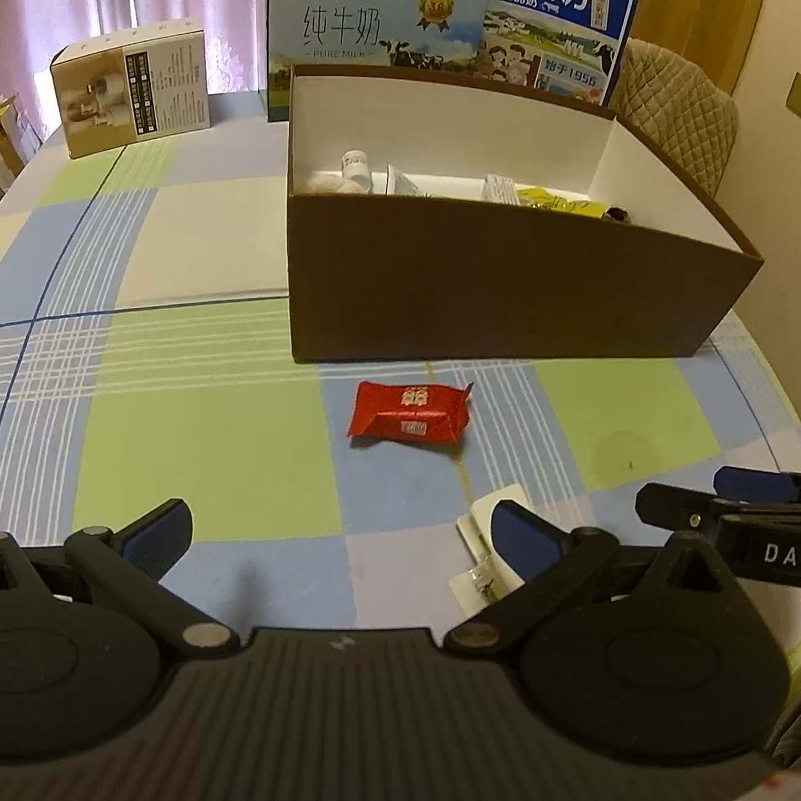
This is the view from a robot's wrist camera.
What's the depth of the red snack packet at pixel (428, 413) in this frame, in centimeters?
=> 23.9 cm
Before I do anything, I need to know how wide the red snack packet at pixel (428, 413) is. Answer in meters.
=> 0.030 m
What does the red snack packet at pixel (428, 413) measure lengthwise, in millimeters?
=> 63 mm
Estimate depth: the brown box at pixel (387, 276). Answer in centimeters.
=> 23.3 cm
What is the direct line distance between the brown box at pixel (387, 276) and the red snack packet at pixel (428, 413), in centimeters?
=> 7.4 cm
